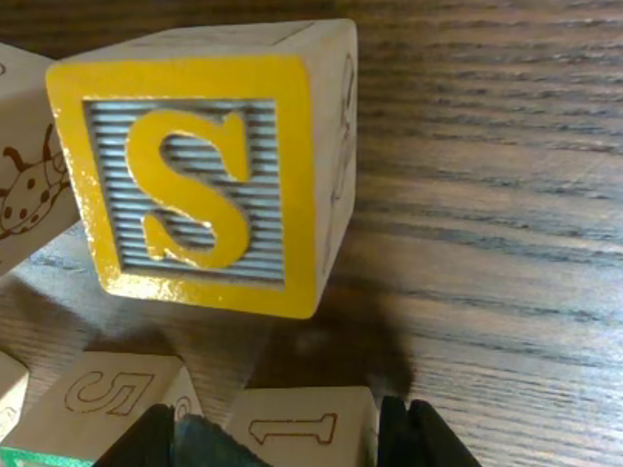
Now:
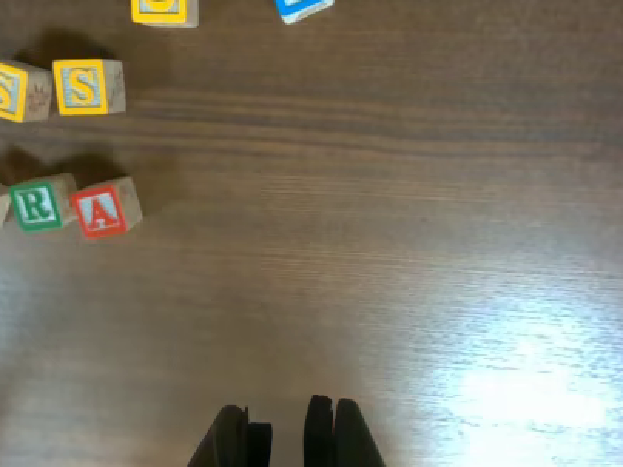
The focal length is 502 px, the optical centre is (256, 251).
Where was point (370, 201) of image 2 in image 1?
out of view
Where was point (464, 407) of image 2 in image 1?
out of view
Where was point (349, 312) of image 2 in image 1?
out of view
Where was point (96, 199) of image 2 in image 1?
out of view
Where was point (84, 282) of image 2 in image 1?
out of view
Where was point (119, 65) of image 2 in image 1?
[350, 45]
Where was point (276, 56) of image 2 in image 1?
out of view
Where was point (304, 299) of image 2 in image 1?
out of view
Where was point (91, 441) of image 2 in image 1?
out of view
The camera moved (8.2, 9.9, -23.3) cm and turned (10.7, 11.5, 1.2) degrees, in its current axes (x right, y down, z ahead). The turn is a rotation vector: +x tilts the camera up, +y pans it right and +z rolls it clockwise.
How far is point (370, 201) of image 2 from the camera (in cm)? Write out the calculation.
Match in image 1: out of view, so can't triangulate
Depth ≈ 31.9 cm
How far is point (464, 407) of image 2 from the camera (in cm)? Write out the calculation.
Match in image 1: out of view, so can't triangulate
Depth ≈ 35.9 cm
